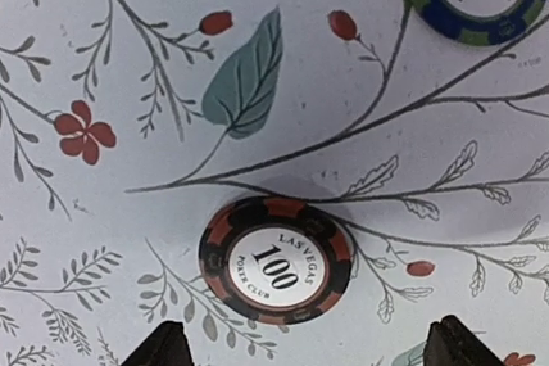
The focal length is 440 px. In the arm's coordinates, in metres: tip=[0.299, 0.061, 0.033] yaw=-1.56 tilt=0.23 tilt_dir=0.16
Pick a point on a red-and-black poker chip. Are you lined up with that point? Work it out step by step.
Red-and-black poker chip: at (276, 256)
Going straight down, the gripper lands at: (309, 294)
Offset right in the image ~ -0.009 m
Offset up in the image ~ 0.012 m
Image right, in the arm's axes = (cos(yaw), sin(yaw)) = (cos(-1.56), sin(-1.56)) = (0.011, -1.000)
Image up, in the arm's axes = (-sin(yaw), cos(yaw)) = (1.000, 0.011)
Move = offset right * image right + offset up * image up = -0.009 * (0.011, -1.000) + 0.012 * (1.000, 0.011) = (0.012, 0.009) m
Goal = tip + move = (0.299, 0.061) + (0.012, 0.009) = (0.311, 0.070) m
Length of the move = sqrt(0.012**2 + 0.009**2) = 0.015 m
Lined up (within 0.02 m)? 0.015 < 0.02, so yes
